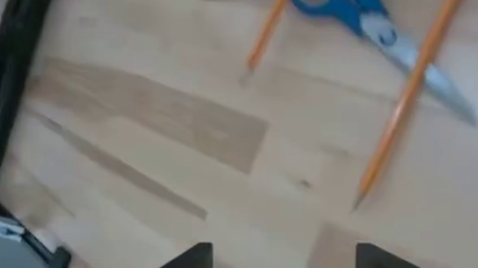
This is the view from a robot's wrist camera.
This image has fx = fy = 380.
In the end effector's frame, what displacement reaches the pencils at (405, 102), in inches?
Right 3.6 in, up 0.9 in, forward 6.2 in
